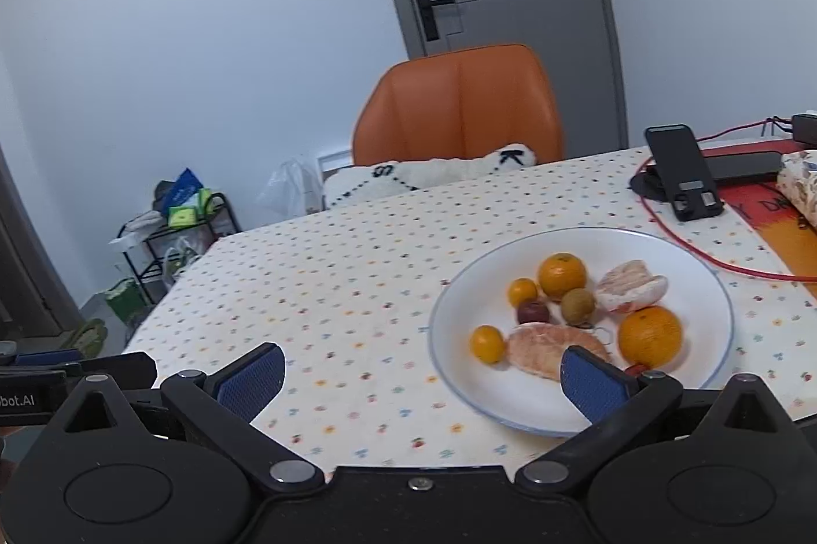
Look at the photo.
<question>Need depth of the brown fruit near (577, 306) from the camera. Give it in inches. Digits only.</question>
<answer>11.4</answer>
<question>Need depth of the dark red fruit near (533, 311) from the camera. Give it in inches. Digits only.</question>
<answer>11.8</answer>
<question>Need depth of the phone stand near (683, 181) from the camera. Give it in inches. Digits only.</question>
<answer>15.7</answer>
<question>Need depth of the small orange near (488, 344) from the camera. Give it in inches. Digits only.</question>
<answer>11.1</answer>
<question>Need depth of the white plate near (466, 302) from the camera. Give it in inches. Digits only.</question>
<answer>12.8</answer>
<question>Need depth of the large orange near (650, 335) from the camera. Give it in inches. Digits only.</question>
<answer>9.1</answer>
